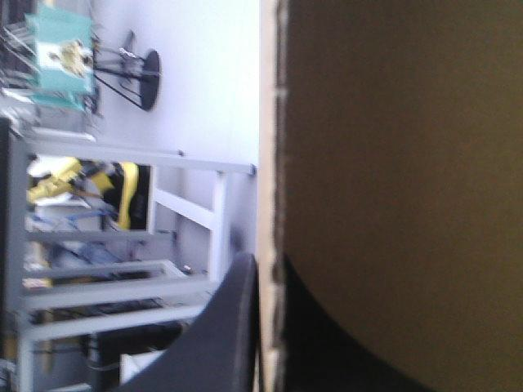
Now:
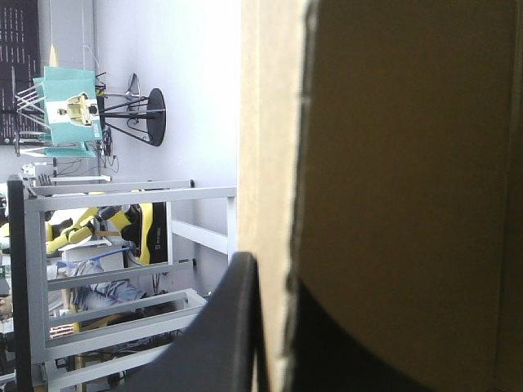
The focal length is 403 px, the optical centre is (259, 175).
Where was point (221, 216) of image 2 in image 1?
[208, 190]
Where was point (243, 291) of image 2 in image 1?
on the gripper
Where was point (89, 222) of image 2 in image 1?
[70, 178]
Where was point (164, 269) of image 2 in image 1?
[142, 237]
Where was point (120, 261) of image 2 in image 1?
[97, 224]
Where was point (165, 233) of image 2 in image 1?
[147, 201]
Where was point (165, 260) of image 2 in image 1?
[144, 228]
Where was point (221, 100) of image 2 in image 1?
[221, 71]
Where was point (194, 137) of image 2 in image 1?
[188, 105]
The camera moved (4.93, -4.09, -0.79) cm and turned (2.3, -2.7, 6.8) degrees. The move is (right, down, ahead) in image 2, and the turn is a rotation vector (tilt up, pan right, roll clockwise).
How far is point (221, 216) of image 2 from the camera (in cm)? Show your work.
Same point in image 1: (208, 190)
Lens distortion: small
Corrected for the turn = (208, 190) rotated by (-2.3, 2.7, -6.8) degrees = (230, 211)
Disparity in x = 230 - 221 = 9 px, too small to triangulate
Depth ≈ 229.5 cm
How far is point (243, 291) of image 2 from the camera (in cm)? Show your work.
Same point in image 1: it moves with the camera, so can't triangulate
Depth ≈ 9.2 cm
